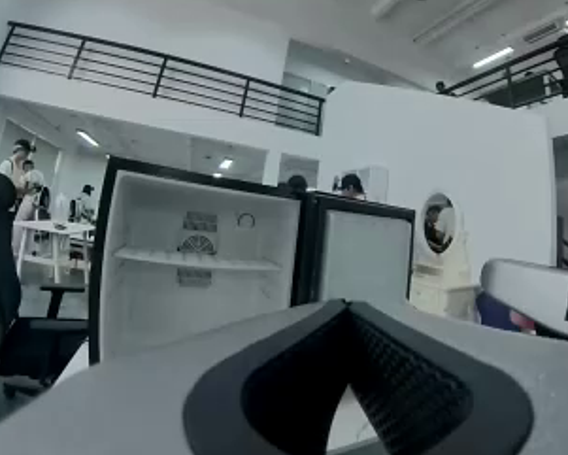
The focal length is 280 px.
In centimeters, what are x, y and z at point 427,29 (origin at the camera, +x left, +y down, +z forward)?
(-312.9, -445.9, 484.9)

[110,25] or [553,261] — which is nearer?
[553,261]

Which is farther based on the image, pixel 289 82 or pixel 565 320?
pixel 289 82

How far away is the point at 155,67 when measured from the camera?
4.115 metres

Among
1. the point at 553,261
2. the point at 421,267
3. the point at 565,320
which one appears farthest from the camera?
the point at 421,267

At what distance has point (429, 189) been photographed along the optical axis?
8.293 feet

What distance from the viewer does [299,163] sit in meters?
5.096

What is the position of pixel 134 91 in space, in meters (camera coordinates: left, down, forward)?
(2.422, -1.986, 4.036)

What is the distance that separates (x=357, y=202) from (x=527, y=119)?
200.5 centimetres

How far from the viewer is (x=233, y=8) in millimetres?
4385

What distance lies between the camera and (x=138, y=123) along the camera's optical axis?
4111 mm

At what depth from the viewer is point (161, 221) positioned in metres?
0.732

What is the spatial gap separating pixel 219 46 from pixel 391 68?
3.699 m

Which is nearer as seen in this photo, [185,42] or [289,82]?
[185,42]

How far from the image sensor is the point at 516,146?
1.653 meters

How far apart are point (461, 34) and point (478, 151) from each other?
5.124m

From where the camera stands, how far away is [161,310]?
75.0 centimetres

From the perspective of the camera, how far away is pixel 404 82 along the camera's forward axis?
5.545 meters

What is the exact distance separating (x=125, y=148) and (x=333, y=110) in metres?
3.899

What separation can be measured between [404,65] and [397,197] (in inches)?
174.23

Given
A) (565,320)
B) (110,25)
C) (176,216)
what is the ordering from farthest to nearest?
(110,25), (176,216), (565,320)

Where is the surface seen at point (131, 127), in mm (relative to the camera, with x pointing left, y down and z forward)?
(2469, -1460, 4220)

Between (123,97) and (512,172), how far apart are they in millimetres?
5105
